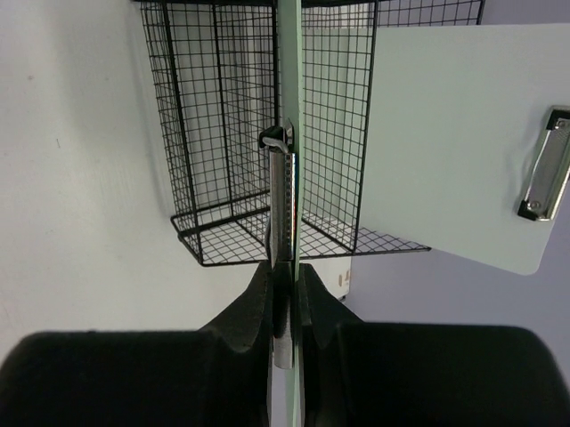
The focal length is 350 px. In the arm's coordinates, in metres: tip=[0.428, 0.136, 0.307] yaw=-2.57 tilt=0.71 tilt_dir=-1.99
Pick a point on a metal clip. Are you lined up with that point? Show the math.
Metal clip: pixel (539, 205)
Going straight down, the gripper lands at: (117, 131)
Offset right in the picture ≈ 0.273 m
Offset up in the picture ≈ -0.046 m
Picture right, in the arm's axes = (cos(yaw), sin(yaw)) = (cos(-2.57), sin(-2.57)) = (-0.841, -0.541)
Picture up, in the arm's axes = (-sin(yaw), cos(yaw)) = (0.541, -0.841)
Move = offset right * picture right + offset up * picture up = 0.273 * (-0.841, -0.541) + (-0.046) * (0.541, -0.841) = (-0.254, -0.109) m
Goal = tip + move = (0.428, 0.136) + (-0.254, -0.109) = (0.174, 0.027) m
Distance to move = sqrt((-0.254)^2 + (-0.109)^2) = 0.276 m
Lined up (within 0.02 m)? 0.276 >= 0.02, so no
